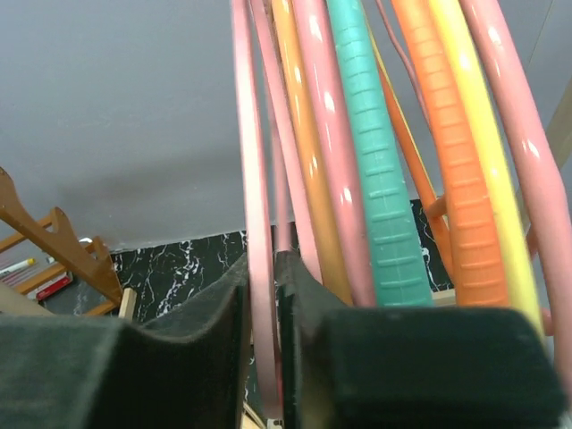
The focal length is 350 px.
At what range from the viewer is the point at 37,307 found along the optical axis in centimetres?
44.5

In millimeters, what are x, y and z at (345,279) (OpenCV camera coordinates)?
(21, 22, 128)

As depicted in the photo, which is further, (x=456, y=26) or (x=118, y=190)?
(x=118, y=190)

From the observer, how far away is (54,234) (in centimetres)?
54.2

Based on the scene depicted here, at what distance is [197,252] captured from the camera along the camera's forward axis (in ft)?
2.34

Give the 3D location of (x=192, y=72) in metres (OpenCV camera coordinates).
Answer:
(-0.133, -0.205, 0.494)

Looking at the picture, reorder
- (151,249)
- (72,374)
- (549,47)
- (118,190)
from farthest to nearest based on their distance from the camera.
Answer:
(151,249) → (118,190) → (549,47) → (72,374)

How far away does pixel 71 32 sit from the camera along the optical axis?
44.8 cm

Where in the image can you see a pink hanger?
(258, 223)

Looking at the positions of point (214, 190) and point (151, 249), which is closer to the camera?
point (214, 190)

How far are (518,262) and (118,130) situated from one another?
58.6 cm

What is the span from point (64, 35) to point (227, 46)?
0.21 metres

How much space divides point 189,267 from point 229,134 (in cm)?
28.1

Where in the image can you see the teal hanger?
(371,152)

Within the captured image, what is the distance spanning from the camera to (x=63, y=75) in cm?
48.7

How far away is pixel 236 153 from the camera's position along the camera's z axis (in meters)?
0.60

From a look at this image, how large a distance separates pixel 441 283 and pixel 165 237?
54.4cm

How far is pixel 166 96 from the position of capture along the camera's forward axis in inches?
20.42

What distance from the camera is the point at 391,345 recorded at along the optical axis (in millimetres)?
32
